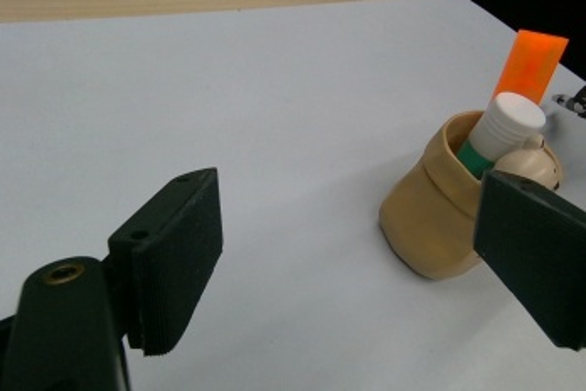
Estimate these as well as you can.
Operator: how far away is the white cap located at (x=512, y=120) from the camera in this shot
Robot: around 0.168 m
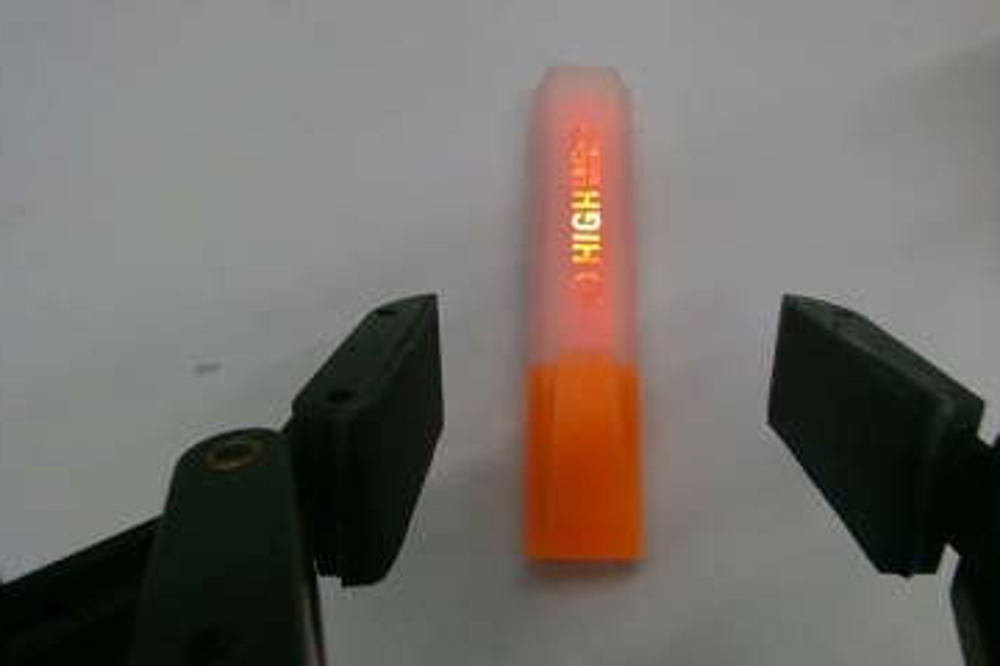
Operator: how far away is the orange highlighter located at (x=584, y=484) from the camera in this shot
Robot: around 0.121 m
